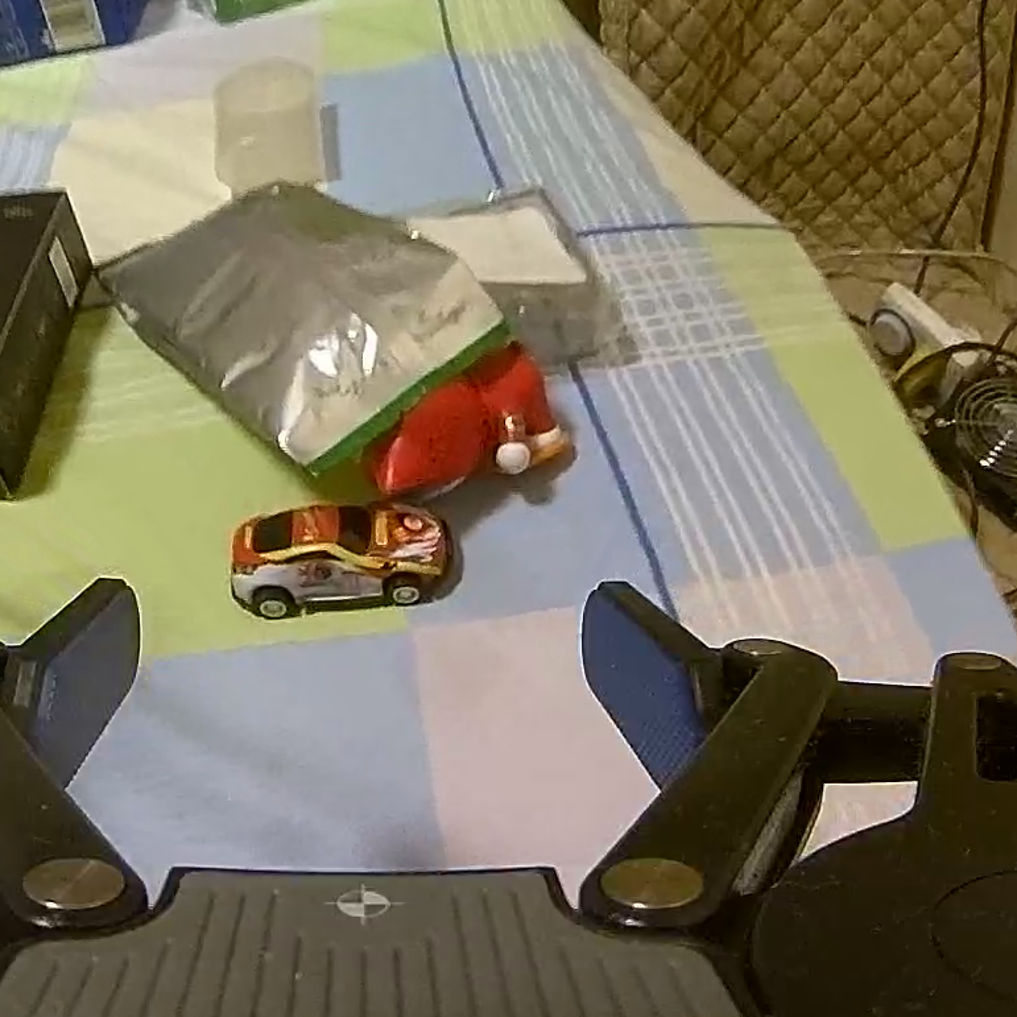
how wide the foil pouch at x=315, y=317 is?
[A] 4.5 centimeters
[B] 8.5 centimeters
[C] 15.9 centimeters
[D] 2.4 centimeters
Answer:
B
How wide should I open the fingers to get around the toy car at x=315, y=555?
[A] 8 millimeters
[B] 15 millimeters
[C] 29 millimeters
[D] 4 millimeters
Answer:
C
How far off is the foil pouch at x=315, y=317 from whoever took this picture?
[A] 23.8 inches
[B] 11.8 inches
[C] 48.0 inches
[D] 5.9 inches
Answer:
B
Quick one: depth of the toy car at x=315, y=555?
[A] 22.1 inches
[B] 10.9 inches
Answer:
B
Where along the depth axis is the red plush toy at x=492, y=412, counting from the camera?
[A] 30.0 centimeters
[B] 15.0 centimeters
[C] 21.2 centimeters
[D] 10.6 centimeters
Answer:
A
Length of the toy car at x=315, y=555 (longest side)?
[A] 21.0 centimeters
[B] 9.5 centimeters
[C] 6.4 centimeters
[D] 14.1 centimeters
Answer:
C
